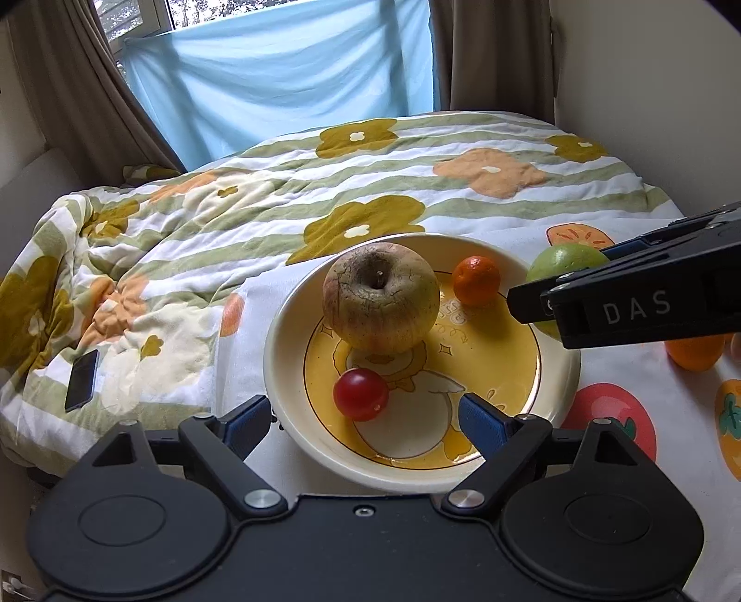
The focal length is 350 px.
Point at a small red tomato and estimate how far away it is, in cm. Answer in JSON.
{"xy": [360, 394], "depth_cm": 19.2}
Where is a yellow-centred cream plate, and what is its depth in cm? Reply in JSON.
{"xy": [278, 352], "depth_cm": 21.8}
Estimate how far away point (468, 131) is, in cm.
94.0
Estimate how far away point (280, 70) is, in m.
1.122
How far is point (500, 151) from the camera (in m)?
0.845
